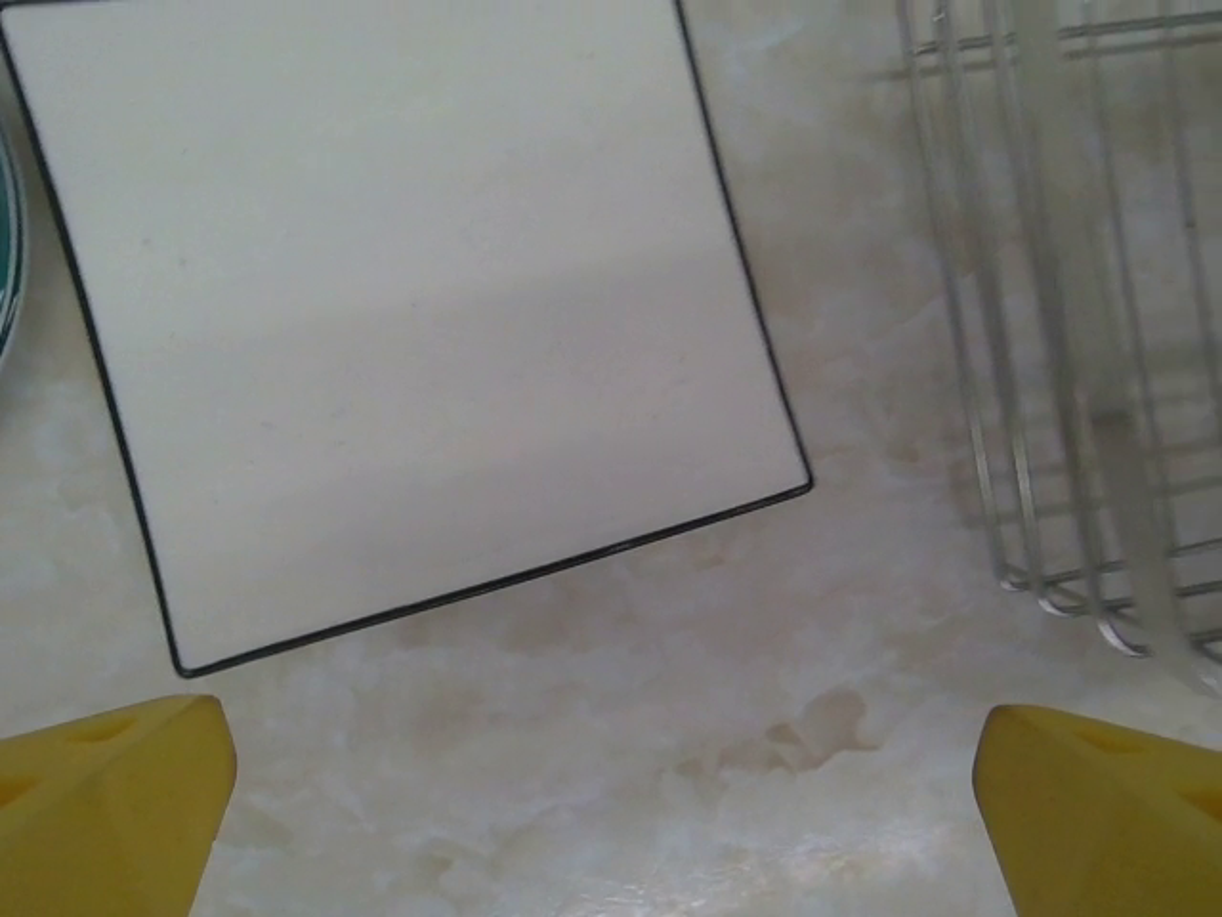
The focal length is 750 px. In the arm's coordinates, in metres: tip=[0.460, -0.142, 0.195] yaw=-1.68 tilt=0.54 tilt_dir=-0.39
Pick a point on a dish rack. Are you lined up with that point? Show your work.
Dish rack: pixel (1066, 123)
Where the gripper would land: (521, 589)
Offset right in the picture: about 0.121 m
Offset up in the picture: about 0.122 m
Picture right, in the arm's axes = (cos(yaw), sin(yaw)) = (cos(-1.68), sin(-1.68)) = (-0.109, -0.994)
Picture up, in the arm's axes = (-sin(yaw), cos(yaw)) = (0.994, -0.109)
Move = offset right * picture right + offset up * picture up = 0.121 * (-0.109, -0.994) + 0.122 * (0.994, -0.109) = (0.108, -0.134) m
Target = tip + move = (0.460, -0.142) + (0.108, -0.134) = (0.568, -0.276) m
Distance to move = sqrt(0.108^2 + (-0.134)^2) = 0.172 m
Lined up (within 0.02 m)? 0.172 >= 0.02, so no
